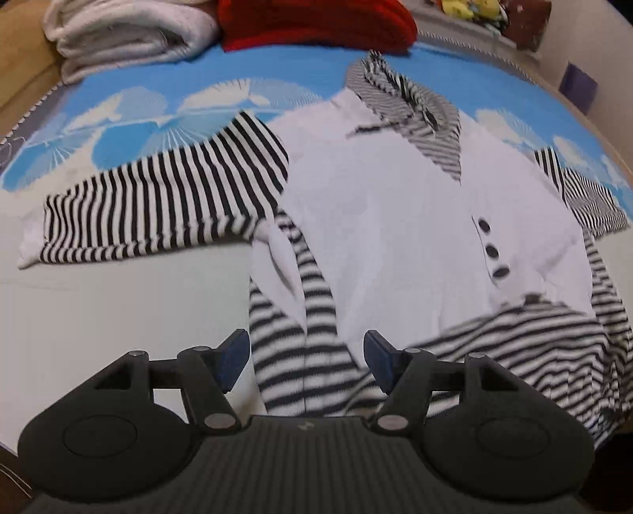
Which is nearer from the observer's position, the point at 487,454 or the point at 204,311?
the point at 487,454

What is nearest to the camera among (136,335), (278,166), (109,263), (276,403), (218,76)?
(276,403)

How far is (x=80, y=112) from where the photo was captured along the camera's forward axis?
0.459 m

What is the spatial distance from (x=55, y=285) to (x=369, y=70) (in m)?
0.696

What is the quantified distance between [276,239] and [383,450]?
24.5cm

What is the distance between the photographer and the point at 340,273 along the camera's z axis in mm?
271

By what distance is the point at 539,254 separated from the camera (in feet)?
0.980

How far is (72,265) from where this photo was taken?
0.272 metres

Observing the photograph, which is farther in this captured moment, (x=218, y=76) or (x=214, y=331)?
(x=218, y=76)

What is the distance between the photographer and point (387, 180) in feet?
1.156

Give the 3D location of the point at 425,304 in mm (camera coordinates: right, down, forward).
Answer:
(112, 37, 261)

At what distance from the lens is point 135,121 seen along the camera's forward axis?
42.7 cm

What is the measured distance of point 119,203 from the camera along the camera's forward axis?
0.304 meters

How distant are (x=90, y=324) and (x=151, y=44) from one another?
0.762 metres

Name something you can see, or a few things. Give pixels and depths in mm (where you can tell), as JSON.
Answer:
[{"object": "bed", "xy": [99, 316], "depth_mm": 246}, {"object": "white blanket", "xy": [126, 31]}]

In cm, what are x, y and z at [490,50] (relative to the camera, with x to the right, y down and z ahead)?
(90.7, -106.9, 93.6)

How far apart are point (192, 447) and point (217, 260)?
252 millimetres

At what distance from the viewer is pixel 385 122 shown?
1.380 ft
